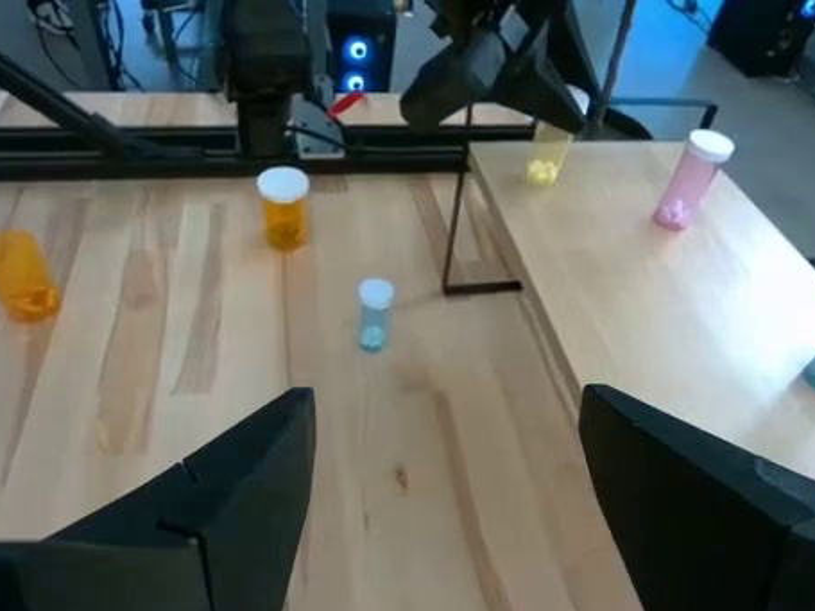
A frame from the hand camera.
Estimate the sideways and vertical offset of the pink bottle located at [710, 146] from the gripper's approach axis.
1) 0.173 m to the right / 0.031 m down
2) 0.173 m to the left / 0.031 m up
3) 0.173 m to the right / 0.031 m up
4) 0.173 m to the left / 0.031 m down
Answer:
3) 0.173 m to the right / 0.031 m up
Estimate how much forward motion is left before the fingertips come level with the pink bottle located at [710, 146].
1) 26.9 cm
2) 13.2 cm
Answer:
1) 26.9 cm
